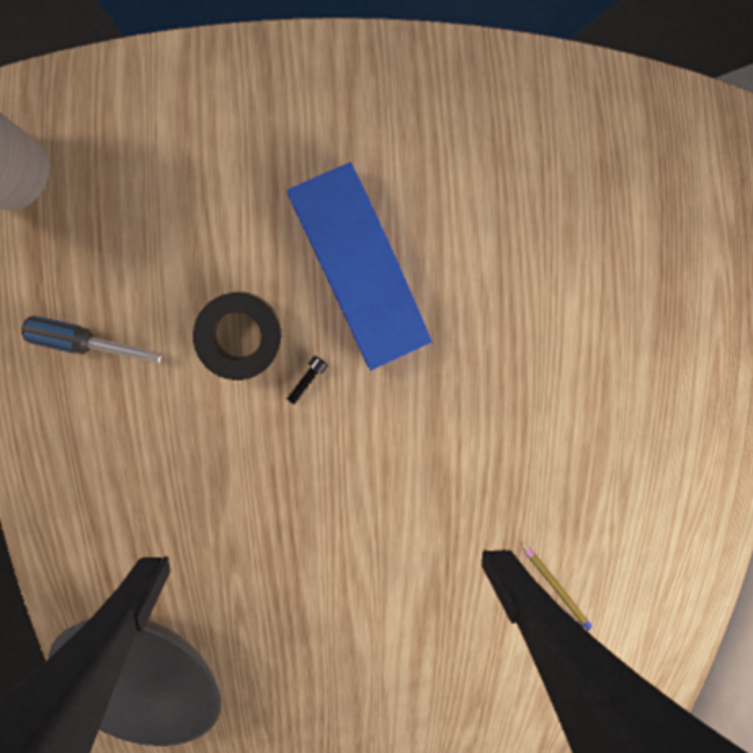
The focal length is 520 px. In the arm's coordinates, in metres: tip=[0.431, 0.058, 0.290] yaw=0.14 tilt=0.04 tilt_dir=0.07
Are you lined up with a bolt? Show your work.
Bolt: pixel (307, 378)
Going straight down, the gripper lands at: (308, 377)
Error right in the image ≈ 0.000 m
Error up in the image ≈ 0.000 m
Image right, in the arm's axes = (cos(yaw), sin(yaw)) = (cos(0.14), sin(0.14)) = (0.990, 0.140)
Image up, in the arm's axes = (-sin(yaw), cos(yaw)) = (-0.140, 0.990)
Move = error right × image right + error up × image up = 0.000 × (0.990, 0.140) + 0.000 × (-0.140, 0.990) = (0.000, 0.000) m
Target = tip + move = (0.431, 0.058) + (0.000, 0.000) = (0.431, 0.058) m
Length of the move = √(0.000² + 0.000²) = 0.000 m
Lined up (within 0.02 m)? 0.000 < 0.02, so yes
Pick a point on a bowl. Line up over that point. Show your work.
Bowl: pixel (159, 690)
Going straight down, the gripper lands at: (308, 377)
Error right in the image ≈ -0.148 m
Error up in the image ≈ -0.290 m
Image right, in the arm's axes = (cos(yaw), sin(yaw)) = (cos(0.14), sin(0.14)) = (0.990, 0.140)
Image up, in the arm's axes = (-sin(yaw), cos(yaw)) = (-0.140, 0.990)
Move = error right × image right + error up × image up = -0.148 × (0.990, 0.140) + (-0.290) × (-0.140, 0.990) = (-0.106, -0.308) m
Target = tip + move = (0.431, 0.058) + (-0.106, -0.308) = (0.325, -0.250) m
Length of the move = √((-0.106)² + (-0.308)²) = 0.326 m
Lined up already (within 0.02 m)? 0.326 ≥ 0.02, so no
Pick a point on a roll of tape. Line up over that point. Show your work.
Roll of tape: pixel (213, 347)
Going straight down, the gripper lands at: (308, 377)
Error right in the image ≈ -0.062 m
Error up in the image ≈ 0.024 m
Image right, in the arm's axes = (cos(yaw), sin(yaw)) = (cos(0.14), sin(0.14)) = (0.990, 0.140)
Image up, in the arm's axes = (-sin(yaw), cos(yaw)) = (-0.140, 0.990)
Move = error right × image right + error up × image up = -0.062 × (0.990, 0.140) + 0.024 × (-0.140, 0.990) = (-0.065, 0.015) m
Target = tip + move = (0.431, 0.058) + (-0.065, 0.015) = (0.366, 0.073) m
Length of the move = √((-0.065)² + 0.015²) = 0.067 m
Lined up already (within 0.02 m)? 0.067 ≥ 0.02, so no
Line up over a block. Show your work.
Block: pixel (360, 265)
Going straight down, the gripper lands at: (308, 377)
Error right in the image ≈ 0.035 m
Error up in the image ≈ 0.074 m
Image right, in the arm's axes = (cos(yaw), sin(yaw)) = (cos(0.14), sin(0.14)) = (0.990, 0.140)
Image up, in the arm's axes = (-sin(yaw), cos(yaw)) = (-0.140, 0.990)
Move = error right × image right + error up × image up = 0.035 × (0.990, 0.140) + 0.074 × (-0.140, 0.990) = (0.024, 0.078) m
Target = tip + move = (0.431, 0.058) + (0.024, 0.078) = (0.455, 0.136) m
Length of the move = √(0.024² + 0.078²) = 0.082 m
Lined up already (within 0.02 m)? 0.082 ≥ 0.02, so no
